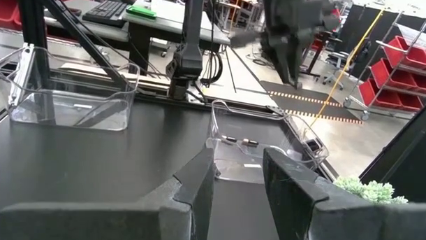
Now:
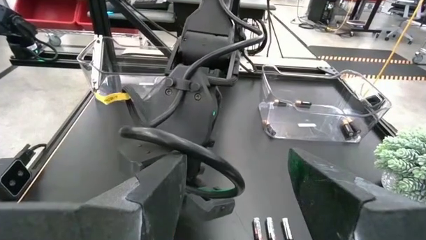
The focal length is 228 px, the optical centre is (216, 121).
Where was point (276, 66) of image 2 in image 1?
[227, 102]
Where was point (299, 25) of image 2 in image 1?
[253, 60]
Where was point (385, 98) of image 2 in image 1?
[323, 145]
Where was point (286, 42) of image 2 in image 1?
[240, 74]
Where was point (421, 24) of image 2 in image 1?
[349, 75]
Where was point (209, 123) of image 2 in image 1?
moved
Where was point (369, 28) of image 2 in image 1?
[311, 72]
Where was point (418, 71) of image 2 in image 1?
[347, 113]
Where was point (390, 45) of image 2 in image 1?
[327, 89]
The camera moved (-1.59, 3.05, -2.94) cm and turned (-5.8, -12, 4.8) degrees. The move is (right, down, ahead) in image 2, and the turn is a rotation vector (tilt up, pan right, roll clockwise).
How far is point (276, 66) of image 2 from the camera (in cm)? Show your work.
Match in image 1: (227, 102)
Lens distortion: small
Without the rotation = (227, 102) rotated by (5.8, 12, -4.8) degrees = (274, 74)
Shift in y = 74 - 66 = 8 px, too small to triangulate
Depth by eye ≈ 78.7 cm
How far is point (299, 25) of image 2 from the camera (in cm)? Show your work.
Match in image 1: (253, 60)
Lens distortion: small
Without the rotation = (253, 60) rotated by (5.8, 12, -4.8) degrees = (300, 25)
Shift in x = 300 - 299 = 1 px, too small to triangulate
Depth by eye ≈ 471.4 cm
